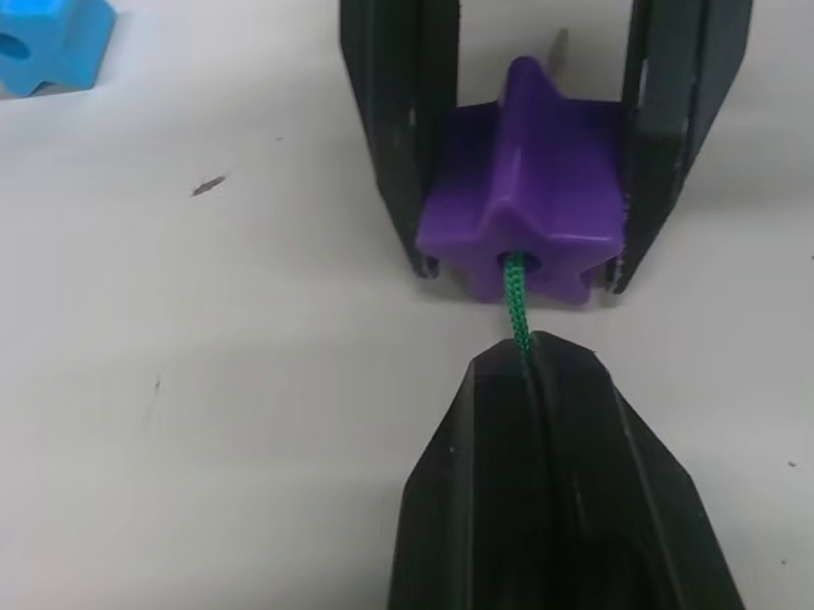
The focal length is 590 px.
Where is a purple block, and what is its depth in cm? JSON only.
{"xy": [527, 173], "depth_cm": 8.6}
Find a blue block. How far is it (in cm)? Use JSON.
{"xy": [56, 22], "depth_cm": 13.9}
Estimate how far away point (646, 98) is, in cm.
8.1
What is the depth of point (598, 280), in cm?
10.7
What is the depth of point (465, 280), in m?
0.110
